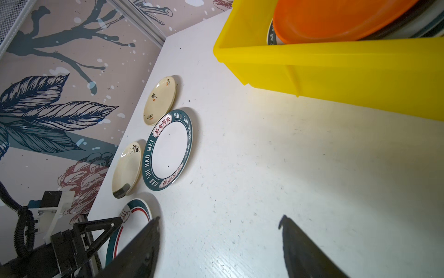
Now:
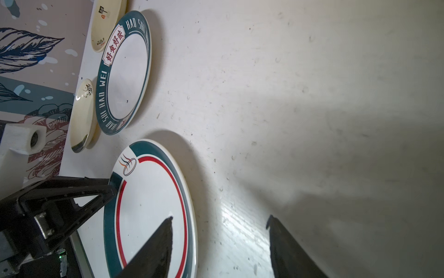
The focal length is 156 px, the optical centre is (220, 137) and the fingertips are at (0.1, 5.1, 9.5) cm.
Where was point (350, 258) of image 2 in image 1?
out of view
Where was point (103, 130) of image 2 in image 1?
[147, 185]
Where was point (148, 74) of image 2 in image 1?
[189, 153]
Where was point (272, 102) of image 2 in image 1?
[265, 191]
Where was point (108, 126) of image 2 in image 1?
[151, 183]
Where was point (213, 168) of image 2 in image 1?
[229, 226]
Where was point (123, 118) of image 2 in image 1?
[164, 178]
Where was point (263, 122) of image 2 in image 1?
[260, 201]
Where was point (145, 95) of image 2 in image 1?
[185, 166]
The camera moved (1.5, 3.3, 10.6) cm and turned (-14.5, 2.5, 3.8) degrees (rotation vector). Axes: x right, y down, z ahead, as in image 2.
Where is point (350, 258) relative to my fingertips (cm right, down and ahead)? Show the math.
Match in image 1: out of view, so can't triangulate
Depth by eye ≈ 8.6 cm
Right of the camera ≈ 7.2 cm
Down from the camera ≈ 6.3 cm
Offset = (right, down, depth) − fingertips = (7.2, 6.3, 8.6) − (0.1, 5.1, 9.5) = (7.1, 1.2, -0.9) cm
Between the fingers? no
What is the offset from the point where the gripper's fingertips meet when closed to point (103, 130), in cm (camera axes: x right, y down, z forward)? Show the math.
Match in image 1: (147, 185)
Lens distortion: small
With the camera's turn undone = (147, 185) rotated by (14.5, -2.5, -3.8) degrees = (144, 149)
Disparity in x = 144 − 103 = 41 px
Pixels from centre = 144 − 220 = -76 px
Depth = (focal length × move right − pixels from centre × move ahead) / disparity = (156 × 1.5 − (-76) × 10.6) / 41 = (234 − (-805.6)) / 41 = 1039.6 / 41 = 25.4 cm
Right of the camera = (x − centre x) × depth / focal length = (103 − 220) × 25.4 / 156 = -19.0 cm
Down from the camera = (y − centre y) × depth / focal length = (130 − 137) × 25.4 / 156 = -1.1 cm
Offset = (right, down, depth) − fingertips = (-19.0, -1.1, 25.4) − (0.1, 5.1, 9.5) = (-19.1, -6.2, 15.9) cm
Between the fingers? no
